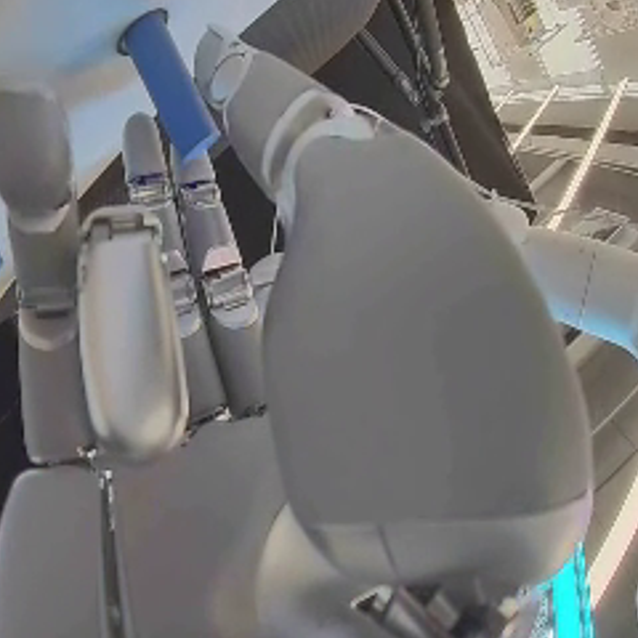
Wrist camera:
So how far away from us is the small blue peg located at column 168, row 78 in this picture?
approximately 0.096 m
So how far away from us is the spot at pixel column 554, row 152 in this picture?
approximately 3.505 m
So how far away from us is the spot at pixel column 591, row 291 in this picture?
approximately 0.360 m
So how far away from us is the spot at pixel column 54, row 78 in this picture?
approximately 0.082 m
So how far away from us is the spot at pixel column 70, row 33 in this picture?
approximately 0.072 m
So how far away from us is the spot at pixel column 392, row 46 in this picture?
approximately 0.624 m
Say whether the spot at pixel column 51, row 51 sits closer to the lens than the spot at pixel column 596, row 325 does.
yes
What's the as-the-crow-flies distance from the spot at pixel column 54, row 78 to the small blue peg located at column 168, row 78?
approximately 0.039 m
